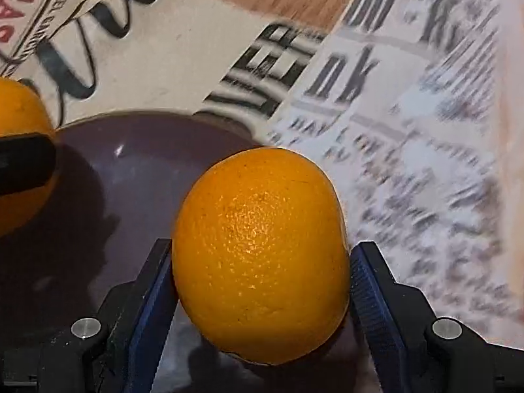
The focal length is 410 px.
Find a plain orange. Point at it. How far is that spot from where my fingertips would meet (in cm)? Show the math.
Where the fingertips would meet: at (266, 264), depth ≈ 12.9 cm
Plain orange: at (260, 256), depth ≈ 9.7 cm
Ahead = object depth - fingertip depth = 9.7 - 12.9 = -3.2 cm
Right of the fingertips ≈ -0.2 cm
Down from the fingertips ≈ -1.1 cm
Distance = √(ahead² + right² + down²) = √((-3.2)² + (-0.2)² + (-1.1)²) = 3.4 cm
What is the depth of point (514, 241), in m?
0.161
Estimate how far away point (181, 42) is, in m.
0.265
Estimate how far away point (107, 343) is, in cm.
7.2
